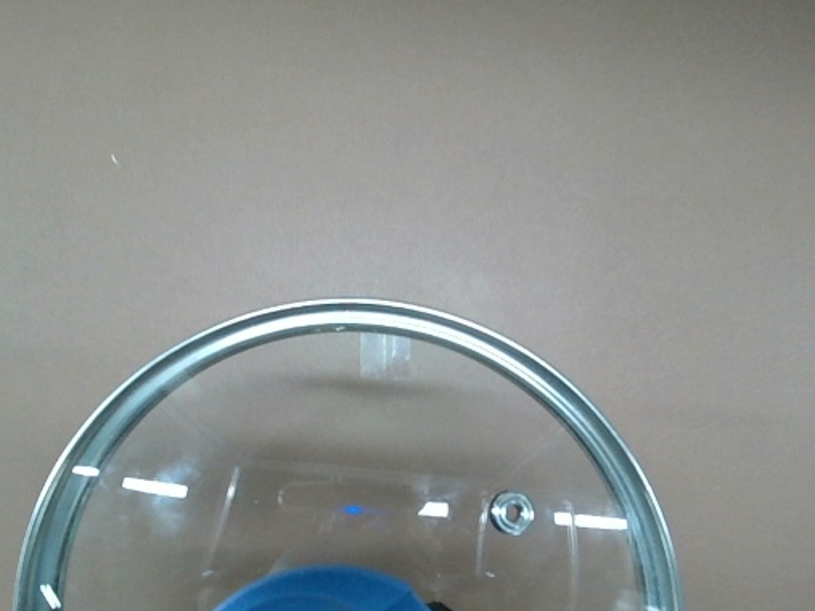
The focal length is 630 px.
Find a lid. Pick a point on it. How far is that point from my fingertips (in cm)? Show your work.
Where the fingertips would meet: pixel (345, 607), depth: about 16.4 cm
Lid: pixel (381, 436), depth: about 29.8 cm
Ahead = object depth - fingertip depth = 29.8 - 16.4 = 13.4 cm
Right of the fingertips: about 0.9 cm
Down from the fingertips: about -3.1 cm
Straight-line distance = sqrt(ahead^2 + right^2 + down^2) = sqrt(13.4^2 + 0.9^2 + (-3.1)^2) = 13.8 cm
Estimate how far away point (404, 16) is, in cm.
30.0
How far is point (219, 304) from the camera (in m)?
0.30
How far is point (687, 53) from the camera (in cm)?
30.3
